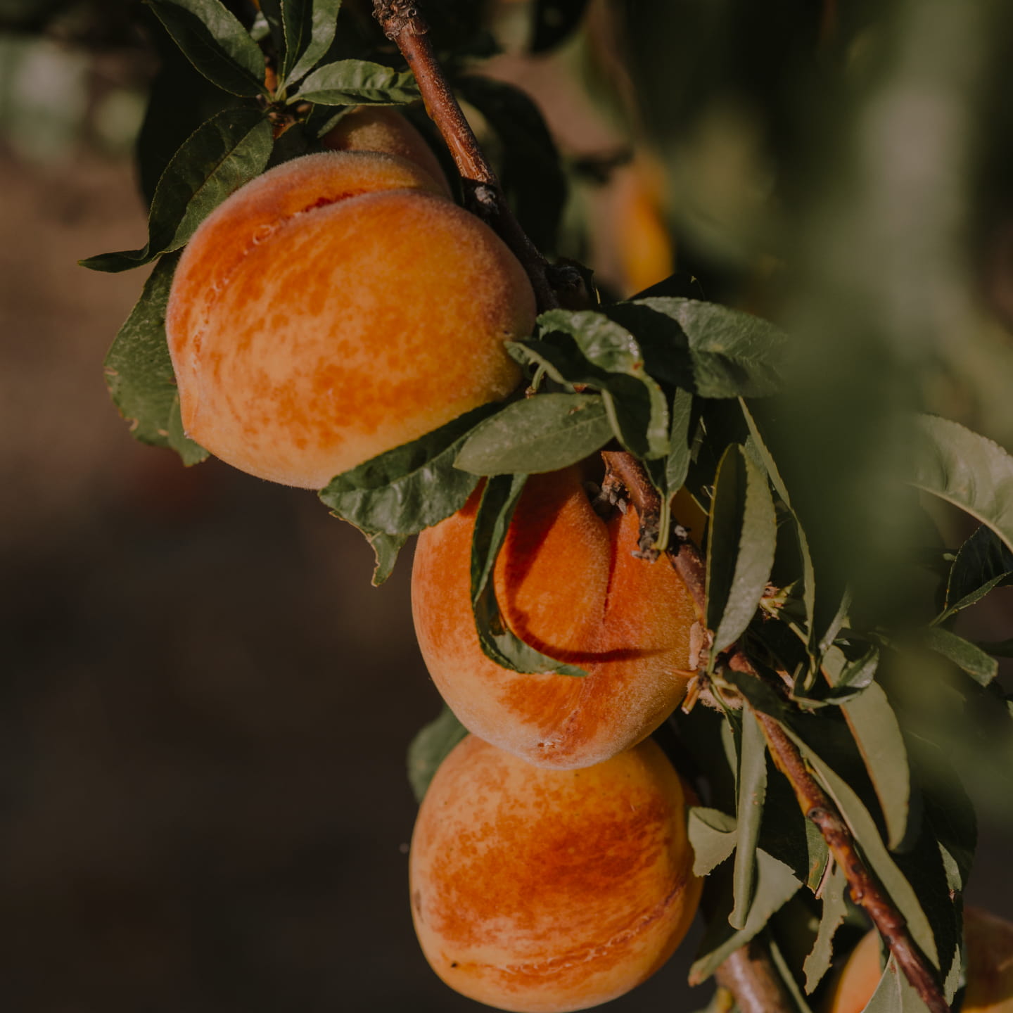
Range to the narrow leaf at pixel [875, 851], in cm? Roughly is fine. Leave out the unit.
30
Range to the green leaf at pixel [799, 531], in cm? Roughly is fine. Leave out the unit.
31
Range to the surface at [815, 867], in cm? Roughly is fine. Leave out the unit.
34
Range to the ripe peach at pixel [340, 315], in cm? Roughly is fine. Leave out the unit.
30
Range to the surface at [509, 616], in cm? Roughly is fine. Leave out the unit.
33
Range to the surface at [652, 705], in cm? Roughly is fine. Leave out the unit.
35
